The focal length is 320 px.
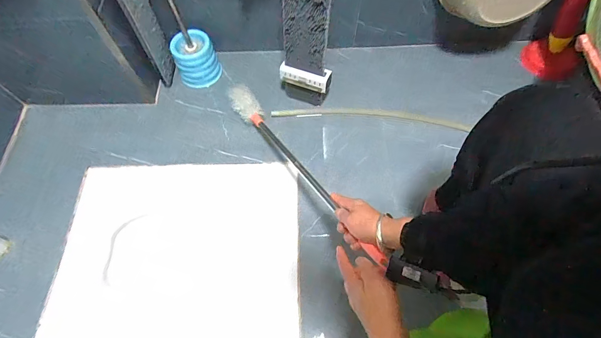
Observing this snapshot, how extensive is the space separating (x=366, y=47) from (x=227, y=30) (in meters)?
0.421

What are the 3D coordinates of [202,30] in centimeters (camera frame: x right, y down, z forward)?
(-27.3, -38.8, 89.9)

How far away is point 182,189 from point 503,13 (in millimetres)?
907

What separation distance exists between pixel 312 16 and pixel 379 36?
365 mm

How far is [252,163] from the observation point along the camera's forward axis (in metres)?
0.849

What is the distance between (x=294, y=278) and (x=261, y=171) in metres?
0.283

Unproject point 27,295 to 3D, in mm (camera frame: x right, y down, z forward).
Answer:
(-618, 287, 729)

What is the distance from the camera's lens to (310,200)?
803mm

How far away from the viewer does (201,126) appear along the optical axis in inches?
35.15

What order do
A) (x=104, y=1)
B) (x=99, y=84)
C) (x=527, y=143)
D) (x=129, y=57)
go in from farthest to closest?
(x=99, y=84), (x=129, y=57), (x=104, y=1), (x=527, y=143)

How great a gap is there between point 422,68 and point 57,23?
0.916m

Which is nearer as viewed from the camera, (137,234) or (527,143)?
(527,143)

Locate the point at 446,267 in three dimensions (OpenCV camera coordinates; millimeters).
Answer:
(190, 128, 420)

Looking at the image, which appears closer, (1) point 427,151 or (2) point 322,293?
(2) point 322,293

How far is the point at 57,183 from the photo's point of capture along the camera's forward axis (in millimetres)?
833

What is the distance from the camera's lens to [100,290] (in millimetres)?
758

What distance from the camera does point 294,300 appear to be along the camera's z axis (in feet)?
2.339

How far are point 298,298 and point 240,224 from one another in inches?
9.34

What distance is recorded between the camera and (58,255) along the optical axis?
77.6cm

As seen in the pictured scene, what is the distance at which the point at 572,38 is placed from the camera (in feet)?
2.741

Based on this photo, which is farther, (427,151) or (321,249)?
(427,151)

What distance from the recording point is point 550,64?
0.866 metres

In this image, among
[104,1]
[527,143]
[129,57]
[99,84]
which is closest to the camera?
[527,143]
